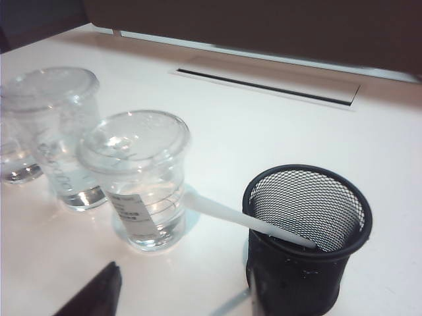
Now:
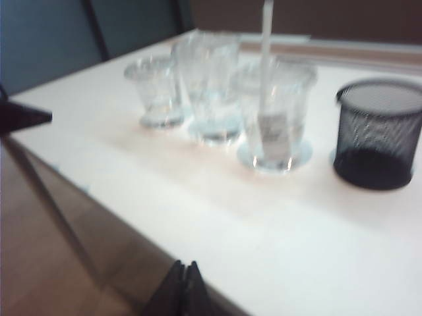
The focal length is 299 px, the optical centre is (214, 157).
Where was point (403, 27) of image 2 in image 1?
[307, 43]
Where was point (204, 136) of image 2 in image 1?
[64, 198]
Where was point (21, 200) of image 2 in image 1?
out of view
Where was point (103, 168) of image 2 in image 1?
out of view
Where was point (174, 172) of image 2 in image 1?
[15, 261]
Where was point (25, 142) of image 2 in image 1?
out of view
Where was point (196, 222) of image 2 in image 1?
out of view
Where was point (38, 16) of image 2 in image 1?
out of view
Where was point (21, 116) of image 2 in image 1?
out of view
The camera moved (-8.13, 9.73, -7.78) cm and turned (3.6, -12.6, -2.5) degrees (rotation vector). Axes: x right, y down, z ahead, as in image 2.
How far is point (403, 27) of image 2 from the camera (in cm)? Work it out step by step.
Same point in image 1: (307, 43)
Lens distortion: small
With the camera's turn undone = (307, 43) rotated by (-3.6, 12.6, 2.5) degrees = (388, 60)
Disparity in y = 60 - 27 = 33 px
Pixels from centre = 60 - 157 = -97 px
Depth = (focal length * move down - pixels from centre * move ahead) / disparity = (299 * 9.73 - (-97) * (-7.78)) / 33 = (2909.27 - 754.66) / 33 = 2154.61 / 33 = 65.3 cm
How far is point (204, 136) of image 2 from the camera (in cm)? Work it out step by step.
Same point in image 1: (64, 198)
Lens distortion: small
With the camera's turn undone = (64, 198) rotated by (-3.6, 12.6, 2.5) degrees = (136, 209)
Disparity in y = 209 - 136 = 73 px
Pixels from centre = 209 - 157 = 52 px
Depth = (focal length * move down - pixels from centre * move ahead) / disparity = (299 * 9.73 - 52 * (-7.78)) / 73 = (2909.27 - (-404.56)) / 73 = 3313.83 / 73 = 45.4 cm
